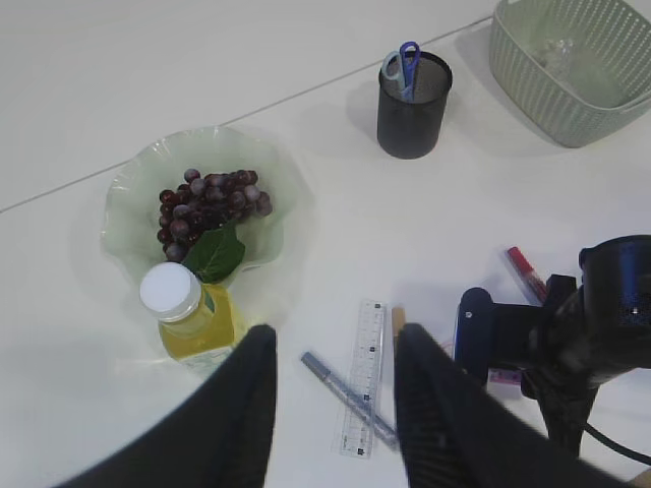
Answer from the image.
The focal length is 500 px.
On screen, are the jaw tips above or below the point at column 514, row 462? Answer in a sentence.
The jaw tips appear above the point at column 514, row 462 in the photo.
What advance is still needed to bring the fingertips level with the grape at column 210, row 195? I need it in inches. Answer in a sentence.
Measured along the approach axis, the fingertips are short of the grape at column 210, row 195 by 16.3 inches.
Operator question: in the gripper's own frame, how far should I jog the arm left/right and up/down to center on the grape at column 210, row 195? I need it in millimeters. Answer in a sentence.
Aligning the claw with the grape at column 210, row 195 in the end effector's frame takes 131 millimeters to the left and 89 millimeters down.
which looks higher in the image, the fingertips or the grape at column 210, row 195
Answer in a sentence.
In the image, the grape at column 210, row 195 appears higher than the fingertips.
